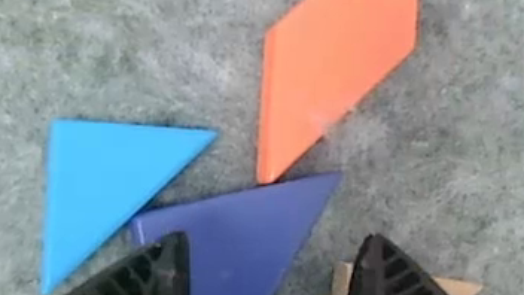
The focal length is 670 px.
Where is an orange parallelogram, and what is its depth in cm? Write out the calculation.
Pixel: (340, 43)
Edge pixels: (299, 1), (377, 84)
Size in pixels = √((377 − 299)² + (84 − 1)²) = 114 px
Real size ≈ 2.6 cm
Depth = focal length × real size / size in pixels = 670 × 2.6 / 114 = 15.3 cm
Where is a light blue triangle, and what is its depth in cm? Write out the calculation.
Pixel: (94, 184)
Edge pixels: (49, 126), (131, 216)
Size in pixels = √((131 − 49)² + (216 − 126)²) = 122 px
Real size ≈ 2.5 cm
Depth = focal length × real size / size in pixels = 670 × 2.5 / 122 = 13.7 cm
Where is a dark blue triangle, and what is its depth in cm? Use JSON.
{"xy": [228, 273], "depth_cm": 14.3}
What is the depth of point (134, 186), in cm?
13.8
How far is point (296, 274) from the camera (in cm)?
15.5
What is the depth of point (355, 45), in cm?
15.4
